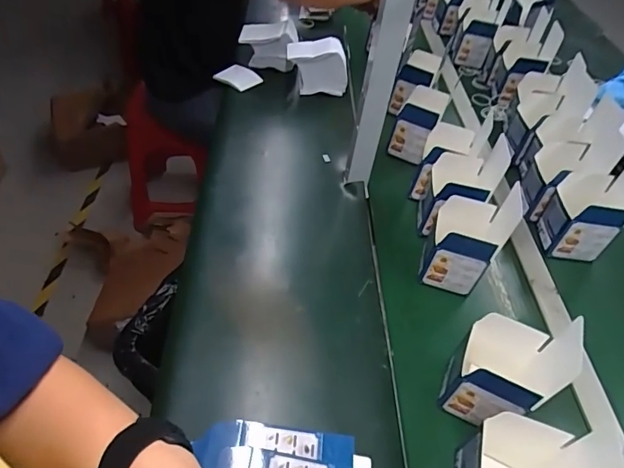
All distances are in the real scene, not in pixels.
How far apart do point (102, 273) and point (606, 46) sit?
160.2 centimetres

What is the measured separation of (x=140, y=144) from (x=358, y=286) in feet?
4.382

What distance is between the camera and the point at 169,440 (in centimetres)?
28.6

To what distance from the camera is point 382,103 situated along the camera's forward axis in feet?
2.421

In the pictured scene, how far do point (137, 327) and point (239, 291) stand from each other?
11.12 inches

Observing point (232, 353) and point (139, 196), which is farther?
point (139, 196)

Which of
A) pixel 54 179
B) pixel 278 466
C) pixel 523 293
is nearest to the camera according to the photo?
pixel 278 466

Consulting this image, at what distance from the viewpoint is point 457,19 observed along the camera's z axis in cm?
116.8

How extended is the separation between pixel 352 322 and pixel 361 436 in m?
0.159

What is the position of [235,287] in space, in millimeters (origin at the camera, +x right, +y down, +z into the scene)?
(-120, 84, 704)

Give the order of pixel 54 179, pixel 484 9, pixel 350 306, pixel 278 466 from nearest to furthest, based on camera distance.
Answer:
1. pixel 278 466
2. pixel 350 306
3. pixel 484 9
4. pixel 54 179

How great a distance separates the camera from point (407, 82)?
3.127 feet

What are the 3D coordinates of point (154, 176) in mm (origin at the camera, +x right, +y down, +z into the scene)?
(-642, -234, 1798)

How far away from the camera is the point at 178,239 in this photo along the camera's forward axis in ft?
4.832

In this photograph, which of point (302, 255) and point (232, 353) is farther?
point (302, 255)

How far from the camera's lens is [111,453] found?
270 millimetres

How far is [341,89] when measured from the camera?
104.2 cm

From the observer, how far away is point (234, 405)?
588 millimetres

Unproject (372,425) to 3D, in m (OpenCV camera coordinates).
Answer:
(0.075, 0.242, 0.582)

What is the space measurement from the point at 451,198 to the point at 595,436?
0.358m

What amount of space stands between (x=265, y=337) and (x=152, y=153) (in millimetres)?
1278

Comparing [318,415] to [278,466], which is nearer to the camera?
[278,466]

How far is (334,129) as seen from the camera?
981 mm
